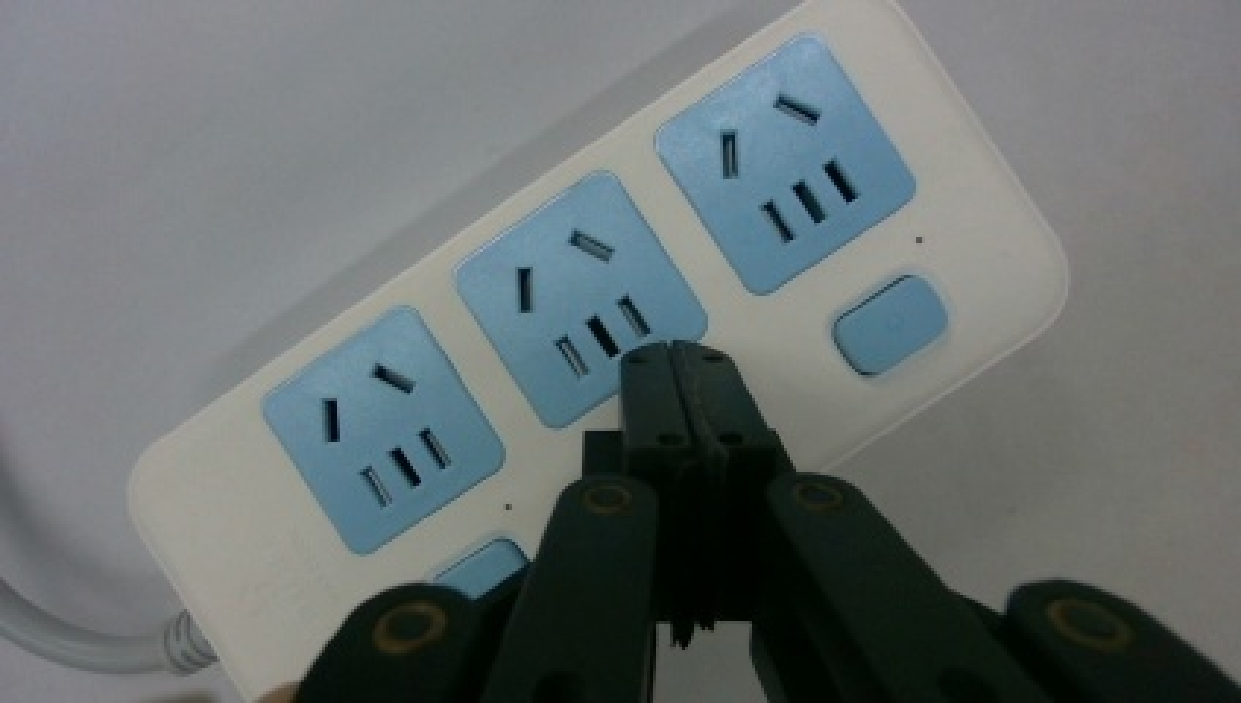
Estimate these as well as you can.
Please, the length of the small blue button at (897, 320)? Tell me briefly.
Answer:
About 1.8 cm, I think.
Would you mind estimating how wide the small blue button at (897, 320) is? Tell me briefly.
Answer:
Roughly 1.1 cm.
